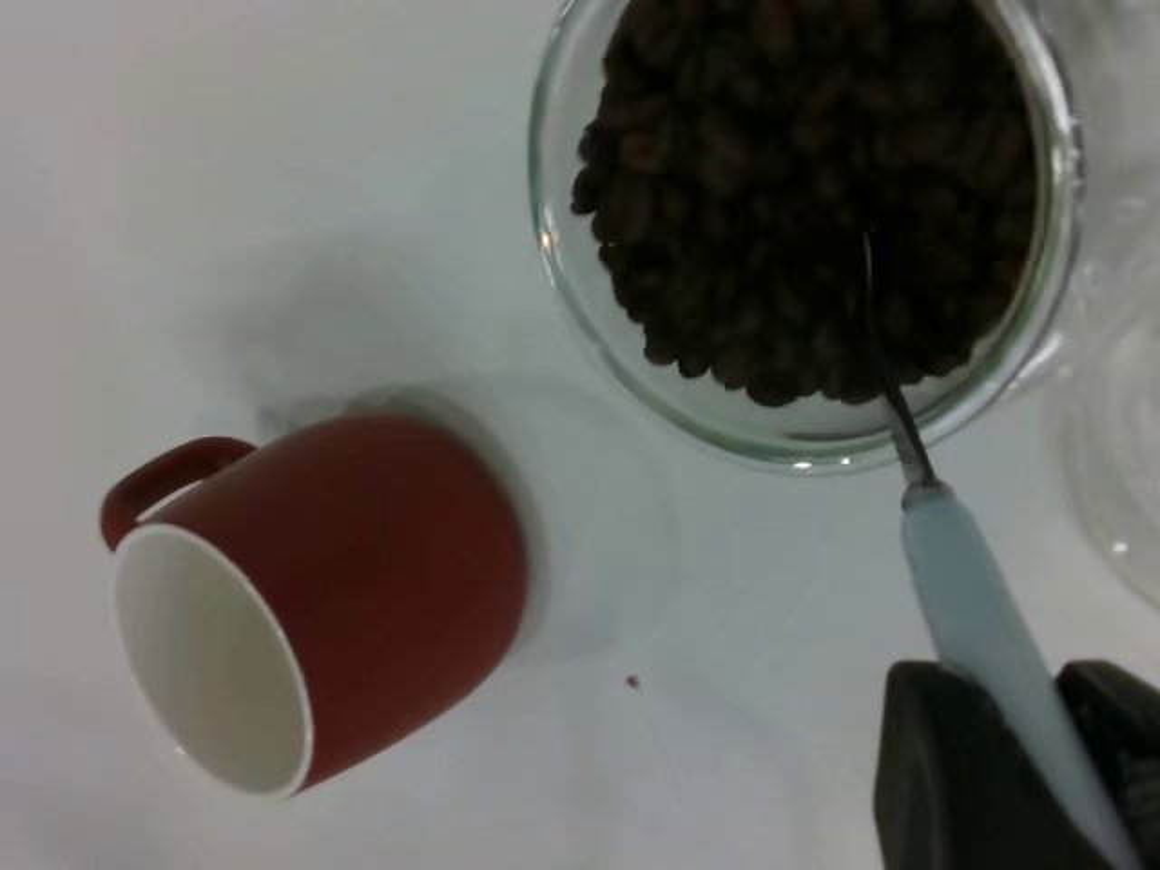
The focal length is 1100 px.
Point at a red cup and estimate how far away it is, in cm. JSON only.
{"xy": [323, 597], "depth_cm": 26.7}
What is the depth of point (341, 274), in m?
0.341
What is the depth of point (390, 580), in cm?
28.2
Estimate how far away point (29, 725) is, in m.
0.588
